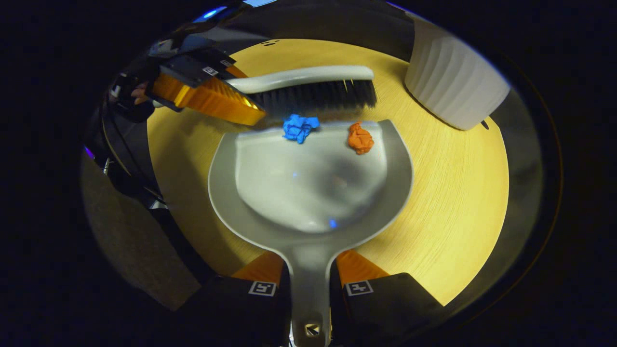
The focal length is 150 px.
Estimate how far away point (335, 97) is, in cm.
14.4
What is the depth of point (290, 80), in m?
0.12
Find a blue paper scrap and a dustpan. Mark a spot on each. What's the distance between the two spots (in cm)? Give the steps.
Blue paper scrap: at (299, 127), depth ≈ 17.2 cm
Dustpan: at (308, 193), depth ≈ 17.3 cm
Offset in the image plane ≈ 8.6 cm
Depth offset = 17.3 - 17.2 = 0.1 cm
Distance = sqrt(offset in the image plane^2 + depth offset^2) = sqrt(8.6^2 + 0.1^2) = 8.6 cm
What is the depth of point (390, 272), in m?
0.13
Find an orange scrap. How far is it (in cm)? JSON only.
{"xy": [360, 138], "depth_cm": 16.8}
